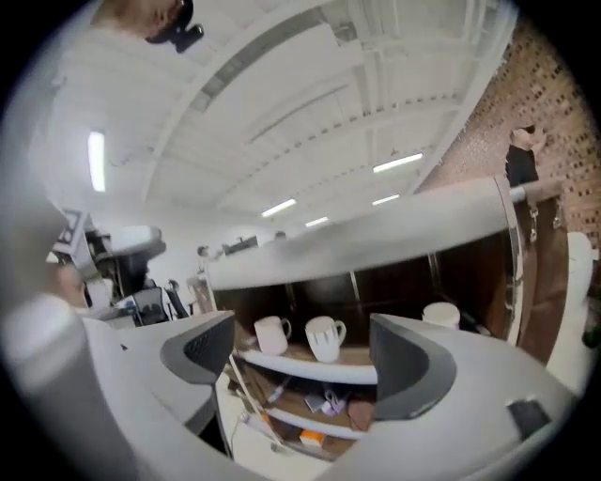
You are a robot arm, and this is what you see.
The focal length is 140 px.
[request] Which one is more in the foreground, pixel 345,119 or pixel 277,177?
[reply] Closer: pixel 345,119
[request] Compare the depth of pixel 264,177 and pixel 243,161; which is closer to the camera?
[reply] The closer one is pixel 243,161.
[request] Tell me the distance from the viewpoint to pixel 256,176.
[reply] Close to 2.83 meters.
[request] which is deeper pixel 211,272 or pixel 275,268
[reply] It's pixel 211,272.
[request] Pixel 211,272 to pixel 256,176, how far?
[reply] Close to 2.96 meters.
[request] What distance separates pixel 345,119 from pixel 264,177?
[reply] That's roughly 2.00 meters.
